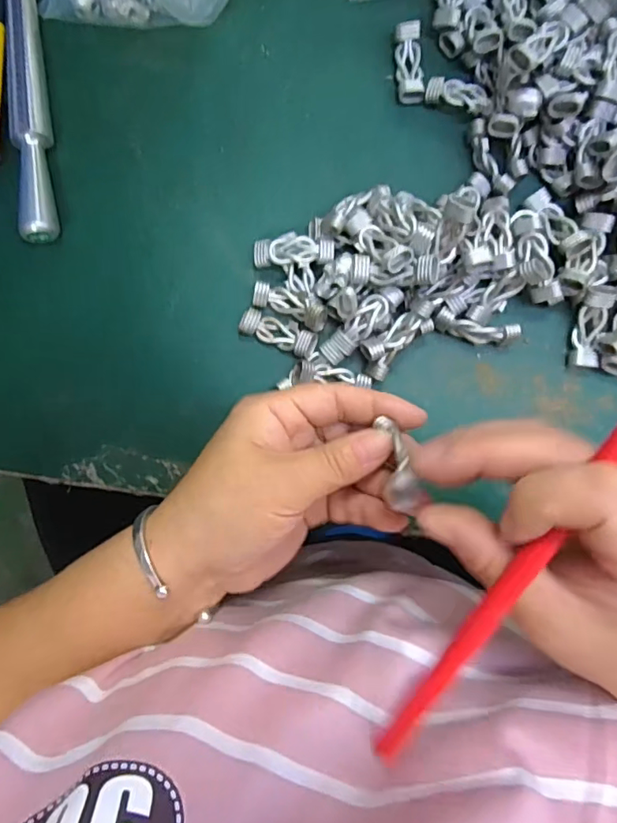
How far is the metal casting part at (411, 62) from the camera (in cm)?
31.5
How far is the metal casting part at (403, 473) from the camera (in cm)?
22.4
